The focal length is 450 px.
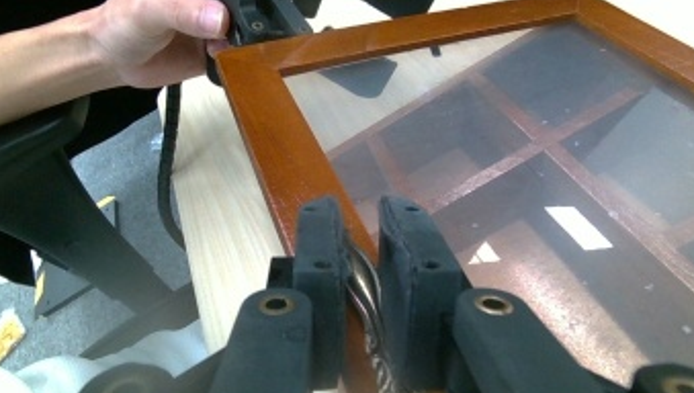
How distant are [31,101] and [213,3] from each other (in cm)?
20.2

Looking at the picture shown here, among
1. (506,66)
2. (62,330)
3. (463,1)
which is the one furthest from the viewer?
(62,330)

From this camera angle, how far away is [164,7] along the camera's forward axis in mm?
234

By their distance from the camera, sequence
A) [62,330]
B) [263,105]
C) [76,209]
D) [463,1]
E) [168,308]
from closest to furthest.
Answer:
[263,105] < [463,1] < [76,209] < [168,308] < [62,330]

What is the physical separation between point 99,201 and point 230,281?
181.6 cm

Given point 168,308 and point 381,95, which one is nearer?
point 381,95

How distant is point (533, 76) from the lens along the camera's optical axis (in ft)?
0.74

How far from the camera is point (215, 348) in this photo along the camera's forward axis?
277 millimetres

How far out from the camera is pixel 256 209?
1.076 ft

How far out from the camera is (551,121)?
20.6cm

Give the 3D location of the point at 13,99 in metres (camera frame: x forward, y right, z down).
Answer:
(0.320, -0.252, -0.074)

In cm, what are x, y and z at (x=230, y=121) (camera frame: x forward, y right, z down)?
(39.8, -10.6, -6.7)

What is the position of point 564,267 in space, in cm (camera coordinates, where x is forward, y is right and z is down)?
(15.3, 7.2, 2.4)

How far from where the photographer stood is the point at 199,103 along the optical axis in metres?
0.43

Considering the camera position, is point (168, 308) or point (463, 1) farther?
point (168, 308)

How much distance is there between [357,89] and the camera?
0.674ft

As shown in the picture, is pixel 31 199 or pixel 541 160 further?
pixel 31 199

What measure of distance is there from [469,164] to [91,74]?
10.66 inches

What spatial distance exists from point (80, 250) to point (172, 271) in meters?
1.07

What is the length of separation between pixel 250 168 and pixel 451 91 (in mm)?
192

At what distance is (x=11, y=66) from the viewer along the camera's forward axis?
0.31m

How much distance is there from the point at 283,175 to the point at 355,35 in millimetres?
96

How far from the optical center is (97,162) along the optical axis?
201.5 centimetres
